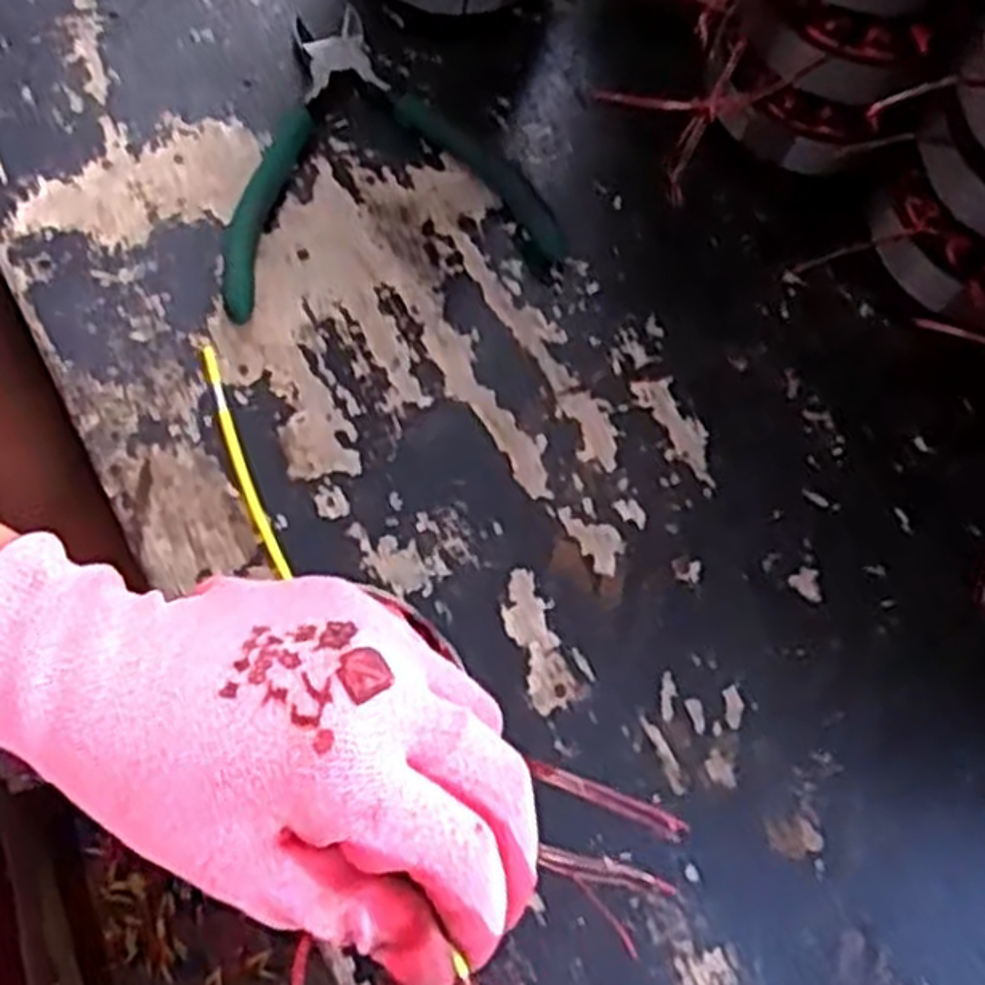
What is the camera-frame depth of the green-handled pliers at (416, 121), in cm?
43.1
